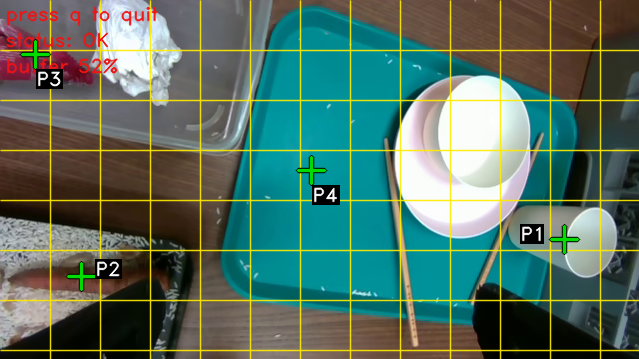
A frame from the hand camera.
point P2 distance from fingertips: 29.0 centimeters
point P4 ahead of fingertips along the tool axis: 24.4 centimeters
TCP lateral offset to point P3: left: 21.6 centimeters
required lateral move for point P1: right
